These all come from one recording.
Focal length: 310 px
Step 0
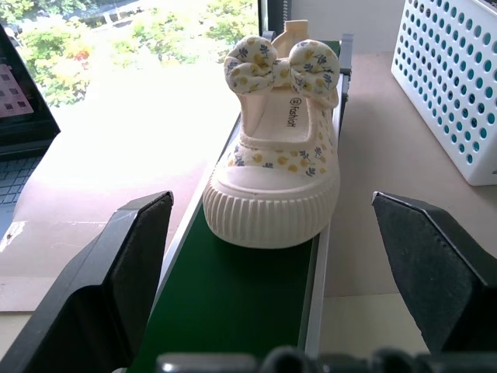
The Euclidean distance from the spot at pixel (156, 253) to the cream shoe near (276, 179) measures 73 mm.
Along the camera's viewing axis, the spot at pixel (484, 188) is 271 mm out.
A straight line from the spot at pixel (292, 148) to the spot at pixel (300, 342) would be 86 mm long.
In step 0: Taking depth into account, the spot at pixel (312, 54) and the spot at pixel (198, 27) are 878 mm apart.
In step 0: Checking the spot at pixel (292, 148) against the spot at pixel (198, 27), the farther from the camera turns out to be the spot at pixel (198, 27).
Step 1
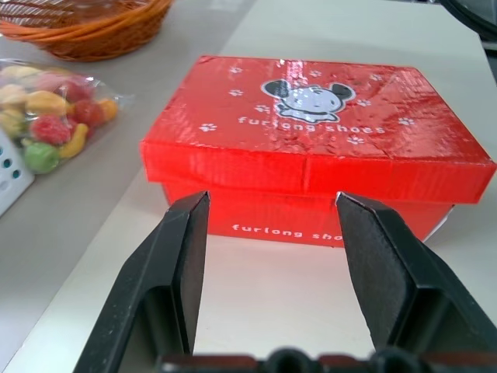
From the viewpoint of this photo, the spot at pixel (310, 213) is 210 mm away.
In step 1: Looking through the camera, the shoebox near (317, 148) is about 185 mm away.
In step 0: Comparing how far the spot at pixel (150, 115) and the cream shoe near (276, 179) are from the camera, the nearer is the cream shoe near (276, 179).
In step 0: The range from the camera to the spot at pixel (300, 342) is 117 mm.
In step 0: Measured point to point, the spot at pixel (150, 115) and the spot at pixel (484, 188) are 374 mm apart.
